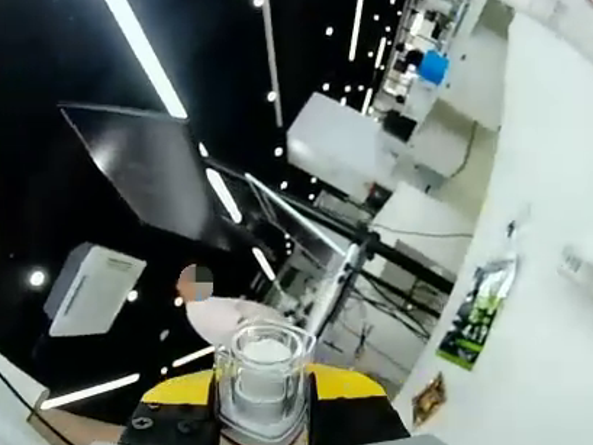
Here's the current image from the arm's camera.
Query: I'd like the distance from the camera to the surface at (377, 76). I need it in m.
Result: I'd estimate 5.296 m.
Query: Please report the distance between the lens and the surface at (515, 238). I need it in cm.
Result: Depth: 33.9 cm.
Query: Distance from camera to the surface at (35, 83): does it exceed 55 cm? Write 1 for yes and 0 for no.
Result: 1
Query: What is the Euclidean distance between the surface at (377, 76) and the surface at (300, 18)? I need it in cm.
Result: ~229.0 cm
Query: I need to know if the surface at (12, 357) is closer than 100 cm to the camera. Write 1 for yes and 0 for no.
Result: 0
